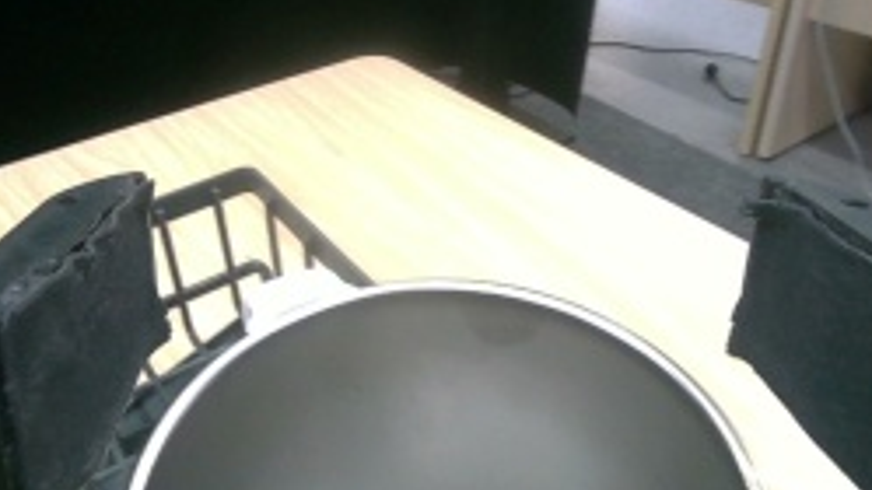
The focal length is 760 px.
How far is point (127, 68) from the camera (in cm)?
93.7
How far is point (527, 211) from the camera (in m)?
0.418
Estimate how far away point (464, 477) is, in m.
0.147
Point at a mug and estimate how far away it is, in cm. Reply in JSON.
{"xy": [443, 439], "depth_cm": 14.7}
